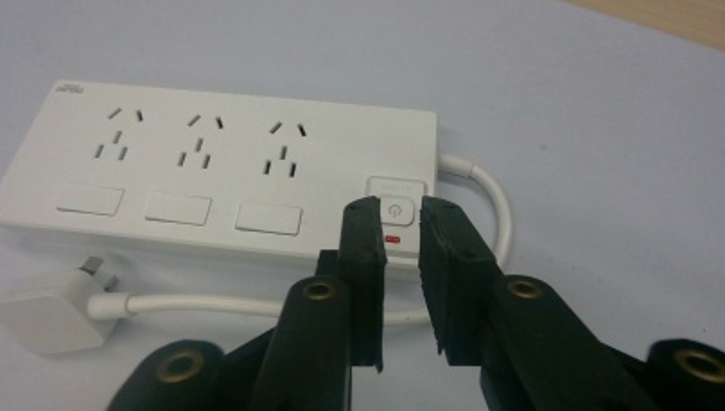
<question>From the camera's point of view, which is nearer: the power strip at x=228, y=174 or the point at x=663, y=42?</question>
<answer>power strip at x=228, y=174</answer>
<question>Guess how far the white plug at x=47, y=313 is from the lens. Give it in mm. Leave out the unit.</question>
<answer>160</answer>
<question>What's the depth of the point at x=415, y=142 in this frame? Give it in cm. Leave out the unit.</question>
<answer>19.9</answer>
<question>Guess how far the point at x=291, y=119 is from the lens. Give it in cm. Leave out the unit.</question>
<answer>20.6</answer>
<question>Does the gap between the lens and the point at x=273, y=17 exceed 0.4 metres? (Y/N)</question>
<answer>N</answer>
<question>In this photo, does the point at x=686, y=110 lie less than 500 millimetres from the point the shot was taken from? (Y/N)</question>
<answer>Y</answer>
